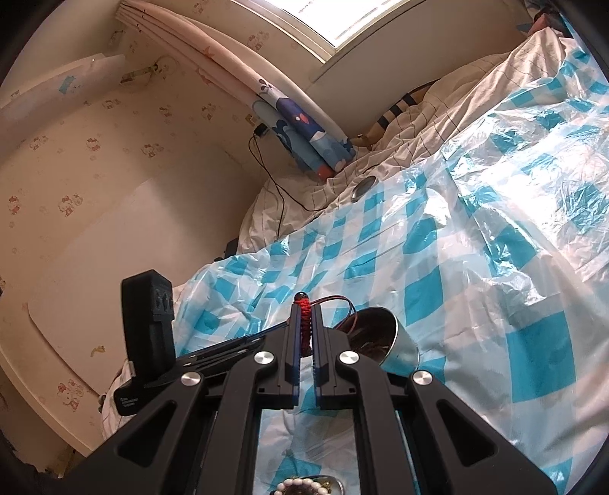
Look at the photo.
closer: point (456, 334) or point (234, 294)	point (456, 334)
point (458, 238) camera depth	23.3 centimeters
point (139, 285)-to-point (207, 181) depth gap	97.7 centimeters
